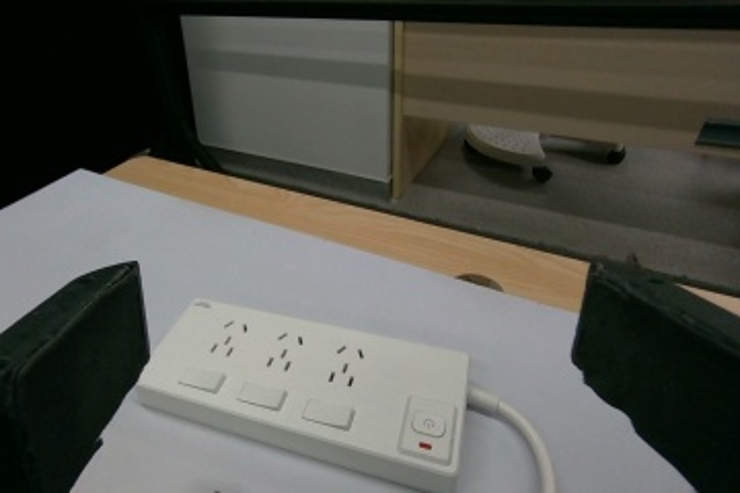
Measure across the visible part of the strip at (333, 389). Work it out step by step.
Actual span ~ 20.9 cm
Edge pixels: (164, 339), (462, 428)
Span in pixels = sqrt((462 - 164)**2 + (428 - 339)**2) = 311 px
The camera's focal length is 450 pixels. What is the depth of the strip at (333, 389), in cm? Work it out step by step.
Depth = focal length * actual span / span in pixels = 450 * 20.9 / 311 = 30.2 cm
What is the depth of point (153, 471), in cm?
27.1
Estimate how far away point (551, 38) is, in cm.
117.6
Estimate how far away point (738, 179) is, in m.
1.606
